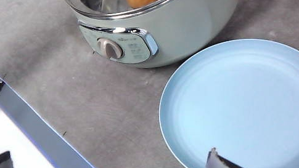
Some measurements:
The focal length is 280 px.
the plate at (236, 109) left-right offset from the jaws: 163 millimeters right
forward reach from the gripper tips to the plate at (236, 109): 221 millimeters
